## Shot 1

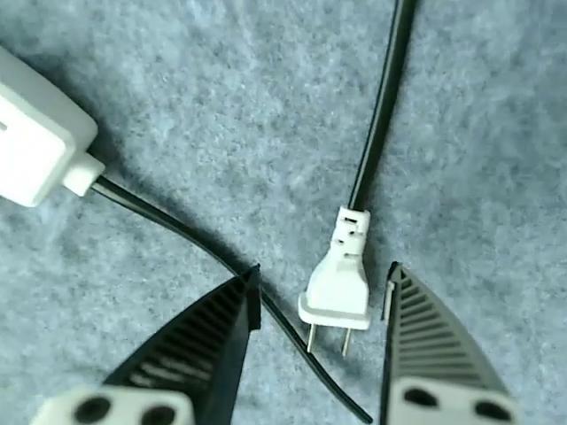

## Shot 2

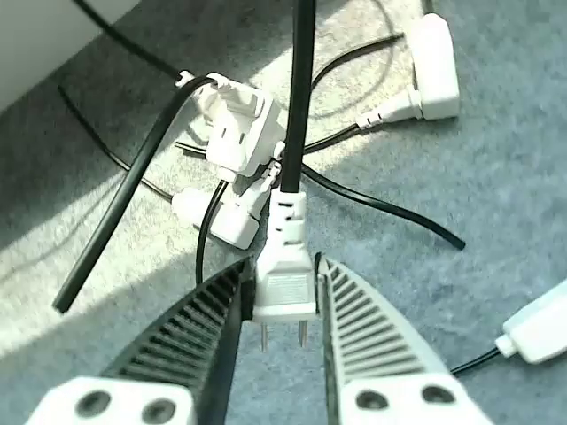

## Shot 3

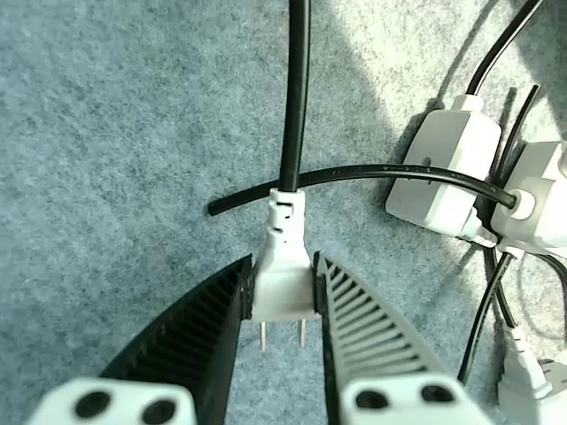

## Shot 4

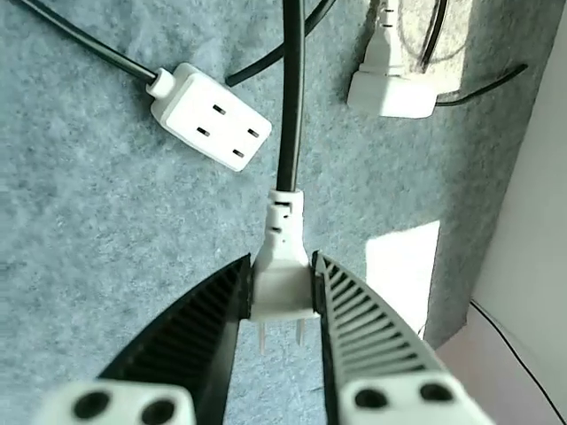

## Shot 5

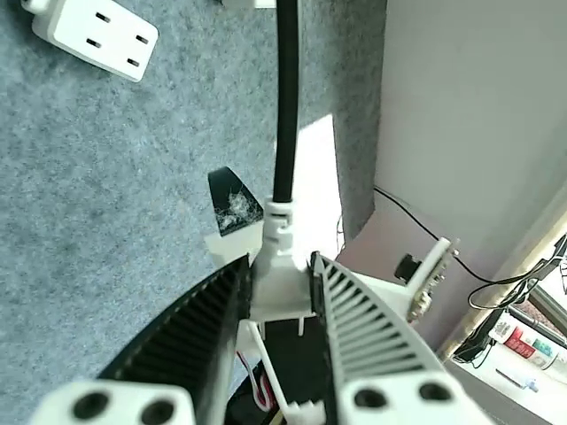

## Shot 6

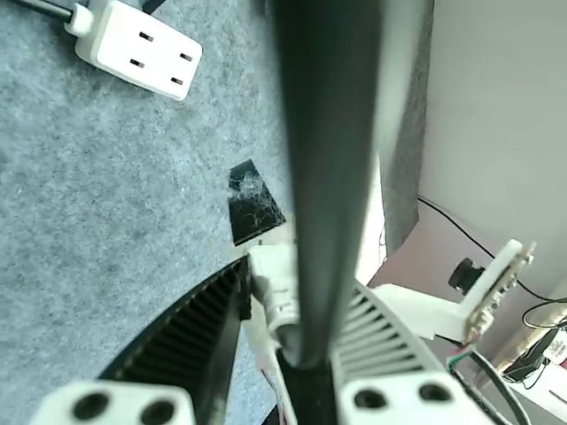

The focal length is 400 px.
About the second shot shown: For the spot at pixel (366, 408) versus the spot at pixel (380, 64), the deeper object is the spot at pixel (380, 64).
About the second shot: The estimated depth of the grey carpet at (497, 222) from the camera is 0.235 metres.
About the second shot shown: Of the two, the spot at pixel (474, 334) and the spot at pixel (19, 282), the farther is the spot at pixel (19, 282).
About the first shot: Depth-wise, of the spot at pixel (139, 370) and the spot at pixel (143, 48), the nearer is the spot at pixel (139, 370).
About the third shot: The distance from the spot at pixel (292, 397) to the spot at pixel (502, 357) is 0.127 metres.
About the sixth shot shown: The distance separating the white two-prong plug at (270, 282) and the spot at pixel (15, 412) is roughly 0.210 metres.
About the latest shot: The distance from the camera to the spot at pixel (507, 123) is 0.441 metres.
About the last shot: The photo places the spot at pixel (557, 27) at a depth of 0.342 metres.
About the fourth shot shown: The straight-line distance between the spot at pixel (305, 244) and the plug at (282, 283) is 0.173 metres.
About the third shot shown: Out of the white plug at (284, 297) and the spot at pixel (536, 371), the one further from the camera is the spot at pixel (536, 371).
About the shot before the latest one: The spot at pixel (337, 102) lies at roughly 0.449 metres from the camera.
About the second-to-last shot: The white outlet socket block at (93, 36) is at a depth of 0.182 metres.
